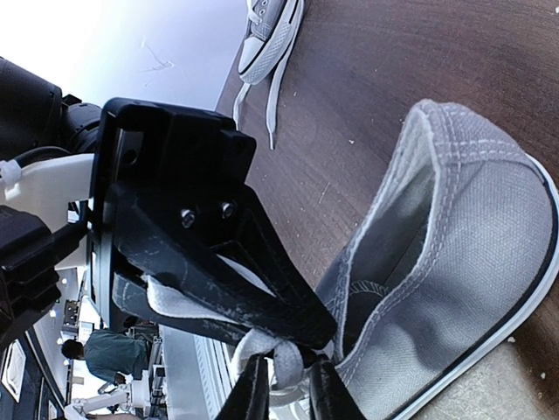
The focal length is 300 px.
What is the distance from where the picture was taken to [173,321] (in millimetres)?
95

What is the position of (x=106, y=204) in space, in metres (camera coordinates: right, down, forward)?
(-0.065, -0.001, 0.096)

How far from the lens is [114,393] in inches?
32.25

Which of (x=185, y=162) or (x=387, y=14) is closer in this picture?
(x=185, y=162)

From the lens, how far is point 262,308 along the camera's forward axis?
8.7 centimetres

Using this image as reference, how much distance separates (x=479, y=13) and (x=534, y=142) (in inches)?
3.30

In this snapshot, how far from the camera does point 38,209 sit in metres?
0.083

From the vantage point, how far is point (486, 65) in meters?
0.114

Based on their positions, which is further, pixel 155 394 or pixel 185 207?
pixel 155 394

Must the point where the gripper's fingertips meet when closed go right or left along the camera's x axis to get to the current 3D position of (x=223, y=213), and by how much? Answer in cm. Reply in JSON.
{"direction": "left", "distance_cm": 2.6}

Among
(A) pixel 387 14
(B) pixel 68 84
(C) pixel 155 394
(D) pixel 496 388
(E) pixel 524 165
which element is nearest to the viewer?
(E) pixel 524 165

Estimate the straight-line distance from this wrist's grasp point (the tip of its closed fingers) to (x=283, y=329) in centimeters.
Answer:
1.7

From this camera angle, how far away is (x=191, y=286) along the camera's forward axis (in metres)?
0.089

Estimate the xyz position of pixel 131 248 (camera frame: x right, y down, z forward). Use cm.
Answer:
(-5.2, 1.4, 9.2)

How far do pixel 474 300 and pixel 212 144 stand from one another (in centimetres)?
11.8

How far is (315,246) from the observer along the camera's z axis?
0.222 meters

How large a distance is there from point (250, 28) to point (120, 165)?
12.78 inches

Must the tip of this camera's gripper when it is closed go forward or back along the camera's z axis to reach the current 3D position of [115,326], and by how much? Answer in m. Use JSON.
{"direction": "forward", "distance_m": 0.020}

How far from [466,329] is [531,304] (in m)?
0.024

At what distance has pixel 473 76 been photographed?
12.1cm

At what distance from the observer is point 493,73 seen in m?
0.111

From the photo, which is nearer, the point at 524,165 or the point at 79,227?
the point at 524,165

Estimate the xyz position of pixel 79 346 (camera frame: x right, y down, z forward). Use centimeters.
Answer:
(-223.4, 150.1, 245.6)

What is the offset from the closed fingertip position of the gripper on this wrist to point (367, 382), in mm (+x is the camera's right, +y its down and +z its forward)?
(34, 20, 17)

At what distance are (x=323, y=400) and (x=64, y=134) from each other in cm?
17.7

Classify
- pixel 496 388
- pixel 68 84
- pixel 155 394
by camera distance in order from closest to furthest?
pixel 496 388
pixel 68 84
pixel 155 394

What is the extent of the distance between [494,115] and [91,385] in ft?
12.567
